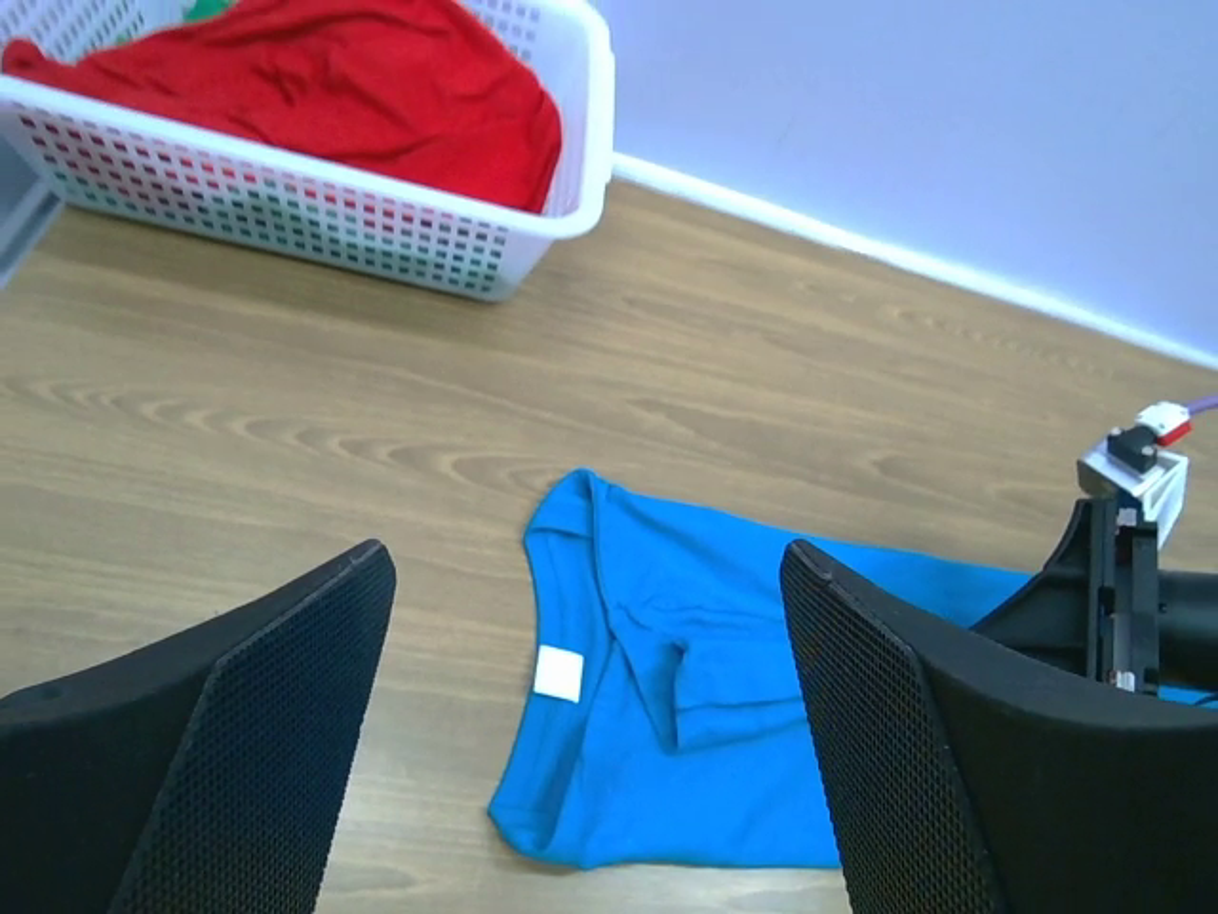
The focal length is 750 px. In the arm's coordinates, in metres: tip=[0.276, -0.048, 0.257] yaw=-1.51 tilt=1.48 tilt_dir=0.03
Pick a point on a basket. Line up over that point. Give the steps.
Basket: pixel (117, 160)
Spot straight below the gripper: (436, 794)
Error right in the image: about -0.214 m
Error up in the image: about 0.285 m
Image right, in the arm's axes = (cos(yaw), sin(yaw)) = (cos(-1.51), sin(-1.51)) = (0.061, -0.998)
Image up, in the arm's axes = (-sin(yaw), cos(yaw)) = (0.998, 0.061)
Move = error right * image right + error up * image up = -0.214 * (0.061, -0.998) + 0.285 * (0.998, 0.061) = (0.271, 0.231) m
New position = tip + move = (0.276, -0.048) + (0.271, 0.231) = (0.547, 0.183) m
Distance to move = sqrt(0.271^2 + 0.231^2) = 0.356 m
Lined up before moving (within 0.02 m)? 0.356 >= 0.02, so no
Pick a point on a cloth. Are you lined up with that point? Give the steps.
Cloth: pixel (678, 760)
Spot straight below the gripper: (436, 794)
Error right in the image: about 0.118 m
Error up in the image: about 0.022 m
Image right, in the arm's axes = (cos(yaw), sin(yaw)) = (cos(-1.51), sin(-1.51)) = (0.061, -0.998)
Image up, in the arm's axes = (-sin(yaw), cos(yaw)) = (0.998, 0.061)
Move = error right * image right + error up * image up = 0.118 * (0.061, -0.998) + 0.022 * (0.998, 0.061) = (0.029, -0.116) m
New position = tip + move = (0.276, -0.048) + (0.029, -0.116) = (0.305, -0.164) m
Distance to move = sqrt(0.029^2 + (-0.116)^2) = 0.120 m
Lined up (within 0.02 m)? 0.120 >= 0.02, so no
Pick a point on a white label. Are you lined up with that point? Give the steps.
White label: pixel (560, 667)
Spot straight below the gripper: (436, 794)
Error right in the image: about 0.053 m
Error up in the image: about 0.063 m
Image right, in the arm's axes = (cos(yaw), sin(yaw)) = (cos(-1.51), sin(-1.51)) = (0.061, -0.998)
Image up, in the arm's axes = (-sin(yaw), cos(yaw)) = (0.998, 0.061)
Move = error right * image right + error up * image up = 0.053 * (0.061, -0.998) + 0.063 * (0.998, 0.061) = (0.066, -0.049) m
New position = tip + move = (0.276, -0.048) + (0.066, -0.049) = (0.342, -0.097) m
Distance to move = sqrt(0.066^2 + (-0.049)^2) = 0.082 m
Lined up (within 0.02 m)? 0.082 >= 0.02, so no
